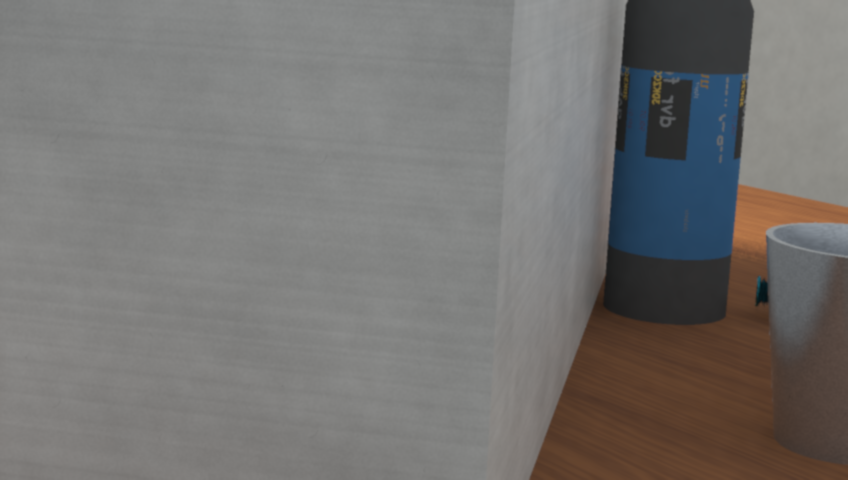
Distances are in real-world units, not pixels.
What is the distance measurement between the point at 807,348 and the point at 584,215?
0.169 m

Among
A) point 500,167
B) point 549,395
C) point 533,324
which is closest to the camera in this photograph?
point 500,167

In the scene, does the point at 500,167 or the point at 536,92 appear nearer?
the point at 500,167

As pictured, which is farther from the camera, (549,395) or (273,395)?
(549,395)

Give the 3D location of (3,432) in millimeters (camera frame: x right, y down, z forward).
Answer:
(-145, 66, 485)

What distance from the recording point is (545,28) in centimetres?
50.4

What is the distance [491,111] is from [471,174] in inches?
0.81

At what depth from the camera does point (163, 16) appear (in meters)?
0.445

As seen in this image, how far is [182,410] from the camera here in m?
0.470

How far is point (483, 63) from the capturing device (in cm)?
42.7

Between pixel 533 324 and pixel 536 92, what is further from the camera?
pixel 533 324

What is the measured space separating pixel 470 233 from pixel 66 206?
13.5 centimetres

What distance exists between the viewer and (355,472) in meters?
0.461

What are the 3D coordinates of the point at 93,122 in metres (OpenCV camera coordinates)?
(-0.107, -0.038, 0.457)

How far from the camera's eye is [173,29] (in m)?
0.445

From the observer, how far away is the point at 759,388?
0.725 m

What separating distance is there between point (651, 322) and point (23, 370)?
0.457 m

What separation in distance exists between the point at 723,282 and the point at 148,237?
0.478 m

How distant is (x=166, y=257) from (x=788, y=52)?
4772 mm

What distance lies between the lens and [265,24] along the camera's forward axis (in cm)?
43.9

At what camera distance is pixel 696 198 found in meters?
0.828

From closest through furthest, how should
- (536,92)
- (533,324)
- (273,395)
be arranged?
(273,395) → (536,92) → (533,324)

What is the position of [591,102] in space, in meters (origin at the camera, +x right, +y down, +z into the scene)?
(0.087, -0.071, 0.730)
